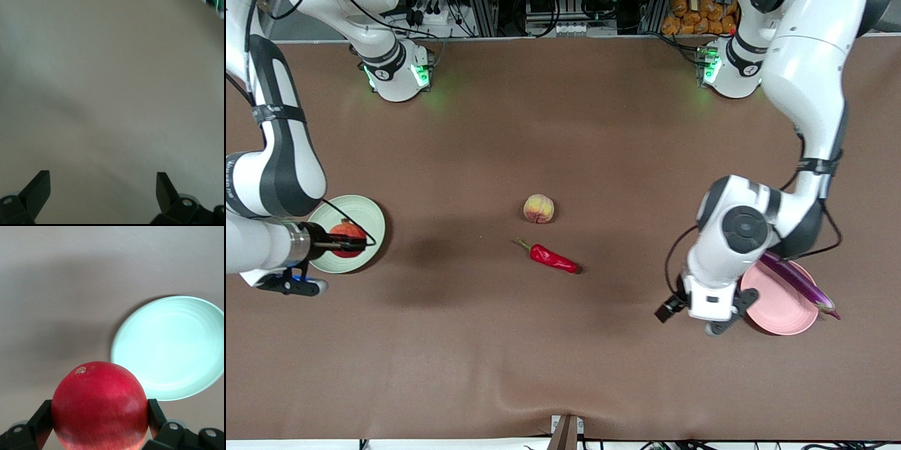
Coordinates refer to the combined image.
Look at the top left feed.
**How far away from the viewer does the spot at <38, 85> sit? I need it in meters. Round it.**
0.28

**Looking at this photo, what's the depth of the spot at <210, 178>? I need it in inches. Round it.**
13

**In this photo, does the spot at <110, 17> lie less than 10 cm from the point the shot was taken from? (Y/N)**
N

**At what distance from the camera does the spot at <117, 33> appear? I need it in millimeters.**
292

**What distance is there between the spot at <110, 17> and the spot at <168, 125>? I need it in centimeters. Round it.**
20

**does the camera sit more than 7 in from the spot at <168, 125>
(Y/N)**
Y

